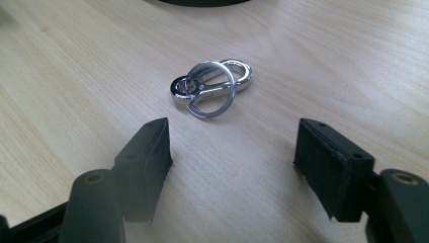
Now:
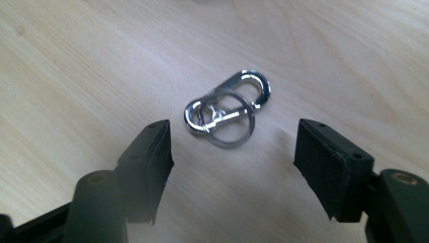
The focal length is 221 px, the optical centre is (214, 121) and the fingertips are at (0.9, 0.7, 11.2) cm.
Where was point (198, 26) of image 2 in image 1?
[193, 32]
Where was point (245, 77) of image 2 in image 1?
[229, 63]
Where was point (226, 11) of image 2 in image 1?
[217, 24]
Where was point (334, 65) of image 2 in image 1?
[309, 62]
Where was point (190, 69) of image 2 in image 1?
[182, 60]
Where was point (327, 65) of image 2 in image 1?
[303, 62]
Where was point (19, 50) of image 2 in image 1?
[38, 41]
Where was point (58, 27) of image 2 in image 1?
[76, 28]
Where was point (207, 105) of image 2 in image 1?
[193, 81]
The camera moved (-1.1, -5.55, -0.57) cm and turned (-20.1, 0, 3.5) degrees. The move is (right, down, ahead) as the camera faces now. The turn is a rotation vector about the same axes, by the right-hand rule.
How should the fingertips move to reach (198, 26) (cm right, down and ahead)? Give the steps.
Same point in image 1: (193, 32)
Lens distortion: small
Without the rotation = (193, 32) rotated by (20.1, 0, -3.5) degrees = (178, -76)
Disparity in y = -76 - 26 = -102 px
Pixels from centre = -76 - 121 = -197 px
Depth = (focal length · move down - pixels from centre · move ahead) / disparity = (221 · (-5.55) - (-197) · (-0.57)) / (-102) = (-1226.55 - 112.29) / (-102) = -1338.84 / (-102) = 13.1 cm
Right of the camera = (x - centre x) · depth / focal length = (198 - 214) · 13.1 / 221 = -0.9 cm
Down from the camera = (y - centre y) · depth / focal length = (26 - 121) · 13.1 / 221 = -5.6 cm
Offset = (right, down, depth) - fingertips = (-0.9, -5.6, 13.1) - (0.9, 0.7, 11.2) = (-1.8, -6.3, 1.9) cm
Between the fingers? no
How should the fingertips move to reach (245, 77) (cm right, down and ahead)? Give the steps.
Same point in image 1: (229, 63)
Lens distortion: small
Without the rotation = (229, 63) rotated by (20.1, 0, -3.5) degrees = (225, -34)
Disparity in y = -34 - 77 = -111 px
Pixels from centre = -34 - 121 = -155 px
Depth = (focal length · move down - pixels from centre · move ahead) / disparity = (221 · (-5.55) - (-155) · (-0.57)) / (-111) = (-1226.55 - 88.35) / (-111) = -1314.9 / (-111) = 11.8 cm
Right of the camera = (x - centre x) · depth / focal length = (245 - 214) · 11.8 / 221 = 1.7 cm
Down from the camera = (y - centre y) · depth / focal length = (77 - 121) · 11.8 / 221 = -2.3 cm
Offset = (right, down, depth) - fingertips = (1.7, -2.3, 11.8) - (0.9, 0.7, 11.2) = (0.8, -3.0, 0.6) cm
Between the fingers? no
